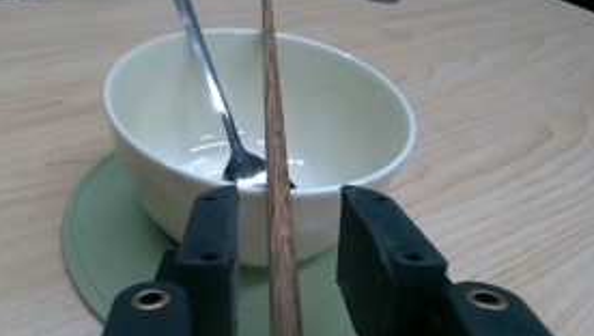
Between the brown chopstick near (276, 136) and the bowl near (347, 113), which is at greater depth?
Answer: the bowl
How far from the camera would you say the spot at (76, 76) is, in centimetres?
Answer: 30.3 cm
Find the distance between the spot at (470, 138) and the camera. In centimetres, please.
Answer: 33.1 cm
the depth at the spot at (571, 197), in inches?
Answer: 11.7 in
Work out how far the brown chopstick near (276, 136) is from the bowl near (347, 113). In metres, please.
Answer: 0.090 m
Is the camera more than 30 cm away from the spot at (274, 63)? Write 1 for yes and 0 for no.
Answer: 0
